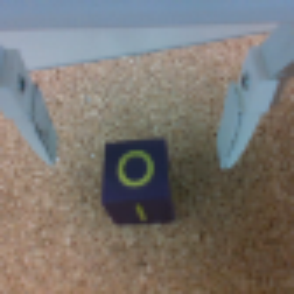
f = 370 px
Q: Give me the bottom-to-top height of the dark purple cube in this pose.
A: 0.036 m
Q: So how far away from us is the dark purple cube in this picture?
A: 0.182 m
